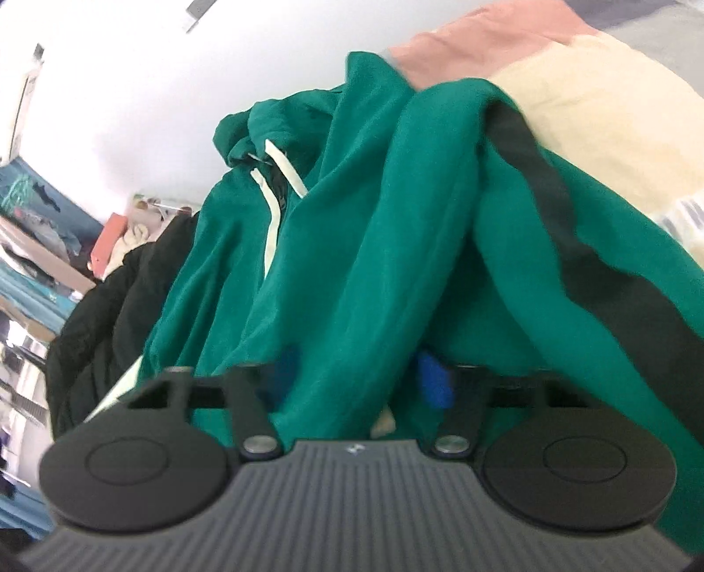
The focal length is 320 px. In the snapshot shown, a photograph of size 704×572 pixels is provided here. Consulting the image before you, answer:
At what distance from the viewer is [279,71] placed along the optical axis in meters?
1.195

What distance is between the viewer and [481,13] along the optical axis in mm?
274

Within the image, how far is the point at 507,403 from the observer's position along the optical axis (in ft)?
0.256

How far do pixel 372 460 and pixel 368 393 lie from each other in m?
0.058

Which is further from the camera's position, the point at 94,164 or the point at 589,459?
the point at 94,164

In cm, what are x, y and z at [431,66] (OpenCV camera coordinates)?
(8.5, -23.5, 30.6)

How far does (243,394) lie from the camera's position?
0.077m

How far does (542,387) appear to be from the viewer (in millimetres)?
76

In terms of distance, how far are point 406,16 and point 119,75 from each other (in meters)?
1.375

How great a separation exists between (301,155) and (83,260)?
1889 mm

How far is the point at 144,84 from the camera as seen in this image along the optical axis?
3.718ft

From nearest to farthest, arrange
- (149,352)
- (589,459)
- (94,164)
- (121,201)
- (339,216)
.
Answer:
(589,459)
(339,216)
(149,352)
(94,164)
(121,201)

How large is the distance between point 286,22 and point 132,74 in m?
0.805

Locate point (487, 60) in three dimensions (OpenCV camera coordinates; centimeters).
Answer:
(13.3, -21.9, 26.1)

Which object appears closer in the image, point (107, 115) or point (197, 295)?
point (197, 295)

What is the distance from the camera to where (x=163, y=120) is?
1.305 metres

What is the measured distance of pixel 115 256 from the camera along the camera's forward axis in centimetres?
147.5

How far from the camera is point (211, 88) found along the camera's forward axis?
47.92 inches

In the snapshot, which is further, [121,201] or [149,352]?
[121,201]

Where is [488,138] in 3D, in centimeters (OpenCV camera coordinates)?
(6.2, -6.5, 13.6)

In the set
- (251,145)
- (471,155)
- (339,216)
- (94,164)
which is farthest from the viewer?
(94,164)

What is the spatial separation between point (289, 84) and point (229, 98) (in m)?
0.294

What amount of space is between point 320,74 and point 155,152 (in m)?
0.971
